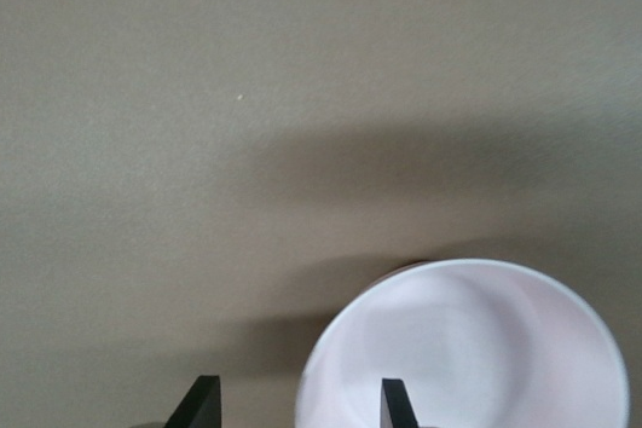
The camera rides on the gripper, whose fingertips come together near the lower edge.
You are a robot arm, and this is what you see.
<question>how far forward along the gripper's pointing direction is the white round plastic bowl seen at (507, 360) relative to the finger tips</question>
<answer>Roughly 4.1 cm.</answer>
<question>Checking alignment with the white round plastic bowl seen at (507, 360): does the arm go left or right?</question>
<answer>Right, judging by the image.</answer>
